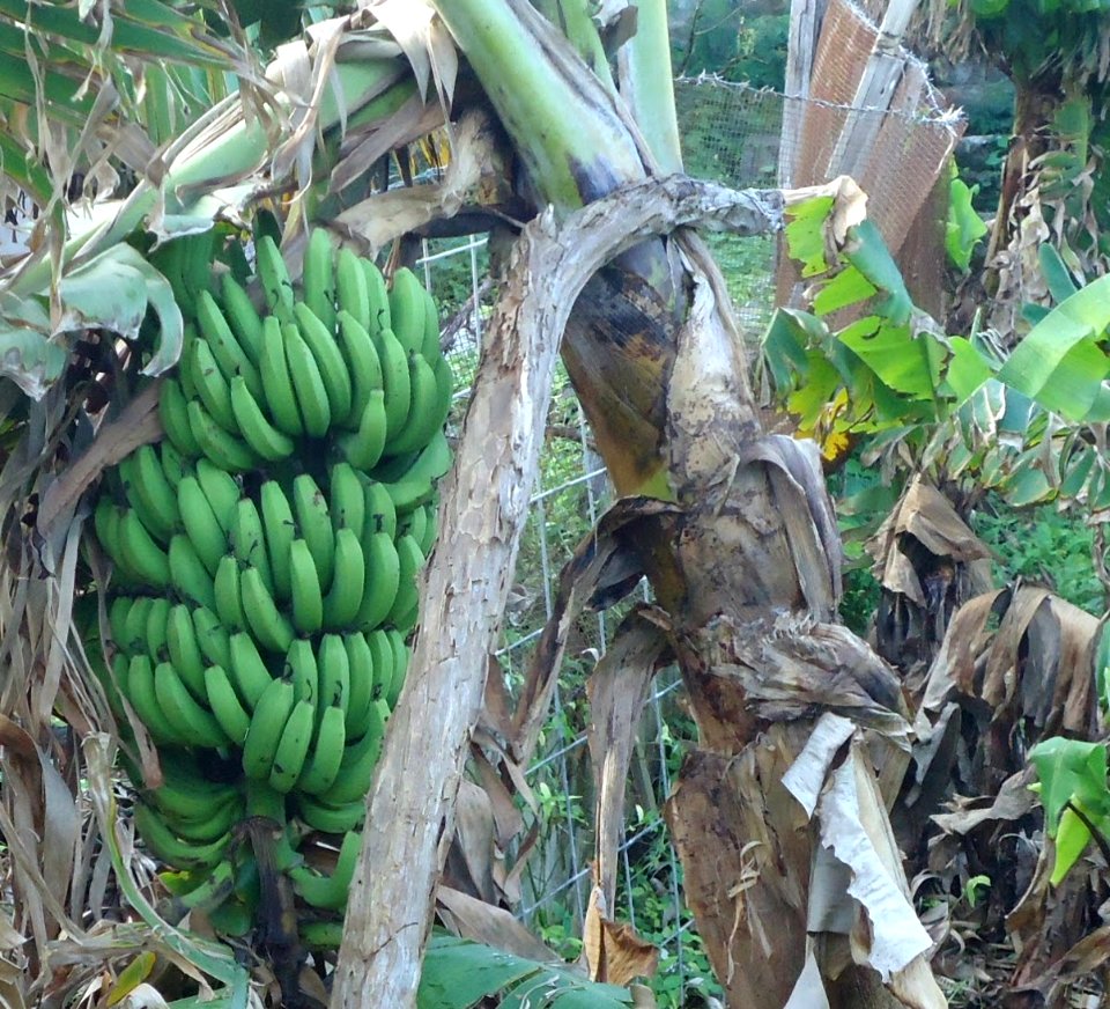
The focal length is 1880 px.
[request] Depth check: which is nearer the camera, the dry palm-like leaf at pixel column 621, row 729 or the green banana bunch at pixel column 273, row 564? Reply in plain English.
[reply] Between the dry palm-like leaf at pixel column 621, row 729 and the green banana bunch at pixel column 273, row 564, the lens is nearest to the green banana bunch.
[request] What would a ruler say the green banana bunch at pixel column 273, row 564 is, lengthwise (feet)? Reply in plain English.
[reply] At full length, the green banana bunch at pixel column 273, row 564 measures close to 2.7 feet.
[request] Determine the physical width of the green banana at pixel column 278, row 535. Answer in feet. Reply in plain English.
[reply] The estimated width of the green banana at pixel column 278, row 535 is 0.1 feet.
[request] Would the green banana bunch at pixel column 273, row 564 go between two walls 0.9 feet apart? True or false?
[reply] false
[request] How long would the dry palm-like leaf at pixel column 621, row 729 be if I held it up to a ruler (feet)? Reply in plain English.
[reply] From one end to the other, the dry palm-like leaf at pixel column 621, row 729 is roughly 1.6 feet.
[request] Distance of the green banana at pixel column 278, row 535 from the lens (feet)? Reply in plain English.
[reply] The depth of the green banana at pixel column 278, row 535 is 7.1 feet.
